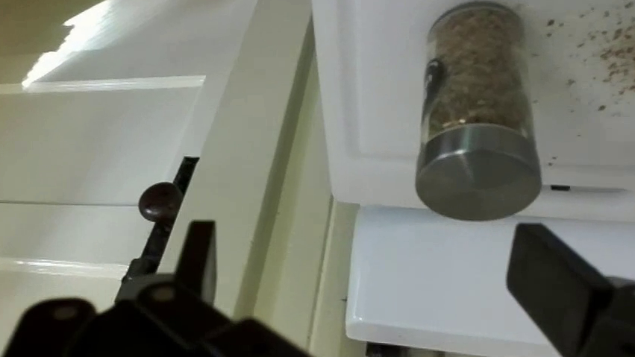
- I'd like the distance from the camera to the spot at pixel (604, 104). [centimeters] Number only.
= 29.2
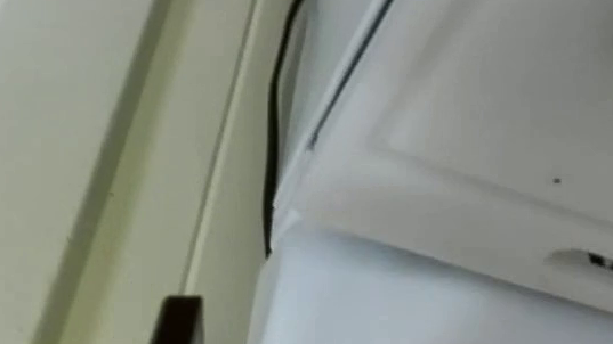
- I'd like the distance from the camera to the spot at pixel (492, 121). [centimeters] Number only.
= 28.4
